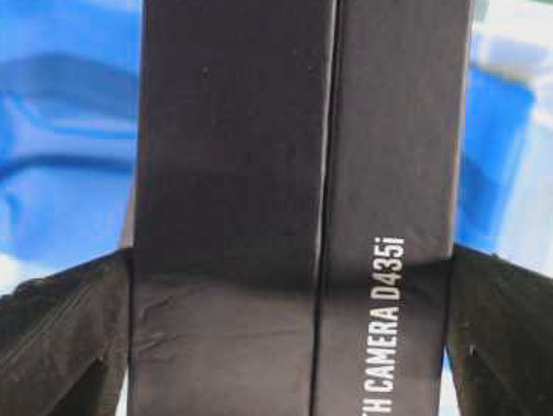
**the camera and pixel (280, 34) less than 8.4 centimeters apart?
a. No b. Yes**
a. No

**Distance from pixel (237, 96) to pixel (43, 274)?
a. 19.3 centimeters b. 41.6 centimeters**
b. 41.6 centimeters

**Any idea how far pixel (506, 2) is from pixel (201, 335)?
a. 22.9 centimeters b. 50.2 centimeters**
a. 22.9 centimeters

